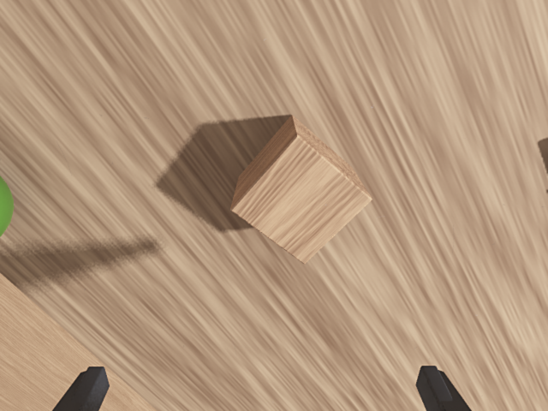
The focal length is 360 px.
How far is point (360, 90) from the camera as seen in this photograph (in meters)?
0.199

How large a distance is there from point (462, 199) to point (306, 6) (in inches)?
5.86

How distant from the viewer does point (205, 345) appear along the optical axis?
278mm

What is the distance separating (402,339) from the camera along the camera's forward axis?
0.275 metres

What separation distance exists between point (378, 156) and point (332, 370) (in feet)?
0.589

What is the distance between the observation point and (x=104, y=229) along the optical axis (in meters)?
0.235

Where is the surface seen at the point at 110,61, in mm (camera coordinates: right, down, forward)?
(-88, -78, 193)

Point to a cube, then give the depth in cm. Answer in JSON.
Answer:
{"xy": [299, 192], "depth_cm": 17.1}

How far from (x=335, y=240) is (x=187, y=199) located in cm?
10.0

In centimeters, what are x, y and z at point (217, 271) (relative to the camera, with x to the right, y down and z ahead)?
(-3.9, 4.6, 24.9)

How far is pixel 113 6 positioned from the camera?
0.597 ft

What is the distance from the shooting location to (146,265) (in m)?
0.247

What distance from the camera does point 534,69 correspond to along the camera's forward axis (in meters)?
0.195

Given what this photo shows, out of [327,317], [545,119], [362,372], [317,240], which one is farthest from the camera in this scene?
[362,372]

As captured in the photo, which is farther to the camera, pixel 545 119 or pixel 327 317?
pixel 327 317

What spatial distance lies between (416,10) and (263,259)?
0.170 m

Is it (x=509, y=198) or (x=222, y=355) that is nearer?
(x=509, y=198)

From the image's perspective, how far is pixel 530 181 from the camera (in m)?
0.221
